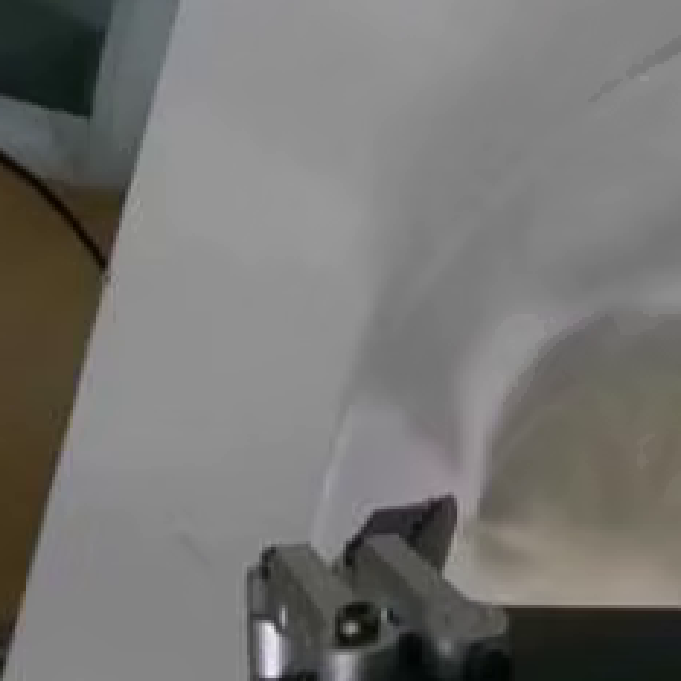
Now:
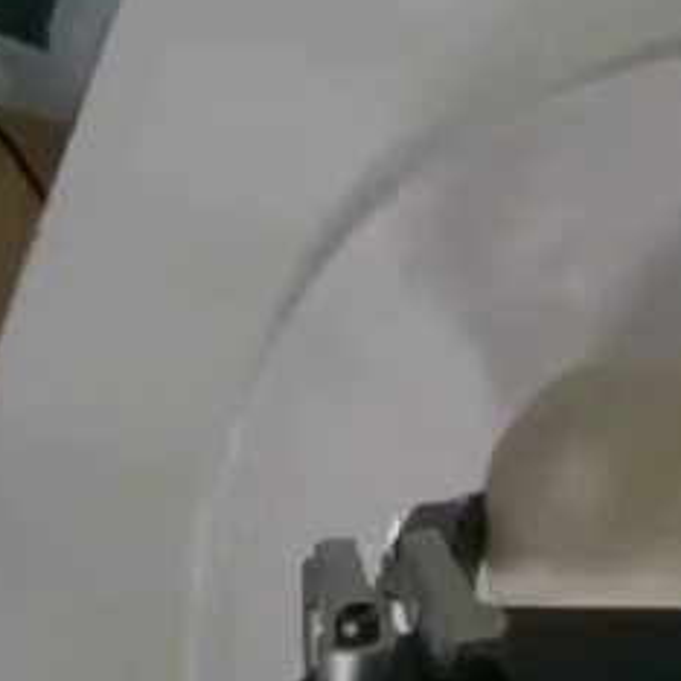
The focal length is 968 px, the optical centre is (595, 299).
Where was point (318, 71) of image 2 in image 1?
[383, 79]
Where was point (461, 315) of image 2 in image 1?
[561, 323]
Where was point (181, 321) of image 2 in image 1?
[262, 358]
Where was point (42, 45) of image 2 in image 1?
[87, 114]
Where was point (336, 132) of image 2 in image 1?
[407, 142]
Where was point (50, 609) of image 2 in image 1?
[151, 679]
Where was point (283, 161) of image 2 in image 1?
[355, 178]
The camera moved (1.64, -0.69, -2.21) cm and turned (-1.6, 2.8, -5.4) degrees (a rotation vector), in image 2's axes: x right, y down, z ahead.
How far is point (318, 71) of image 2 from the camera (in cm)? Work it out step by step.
In image 1: (383, 79)
Lens distortion: small
With the camera's turn undone = (383, 79) rotated by (1.6, -2.8, 5.4) degrees = (355, 26)
Disparity in y = 26 - 71 = -45 px
Pixels from centre = 26 - 299 = -273 px
Depth = (focal length * move down - pixels from centre * move ahead) / disparity = (968 * (-0.69) - (-273) * (-2.21)) / (-45) = (-667.92 - 603.33) / (-45) = -1271.25 / (-45) = 28.2 cm
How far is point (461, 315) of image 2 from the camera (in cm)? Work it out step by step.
In image 1: (561, 323)
Lens distortion: small
With the camera's turn undone = (561, 323) rotated by (1.6, -2.8, 5.4) degrees = (513, 290)
Disparity in x = 513 - 461 = 52 px
Pixels from centre = 513 - 595 = -82 px
Depth = (focal length * move right - pixels from centre * move ahead) / disparity = (968 * 1.64 - (-82) * (-2.21)) / 52 = (1587.52 - 181.22) / 52 = 1406.3 / 52 = 27.0 cm
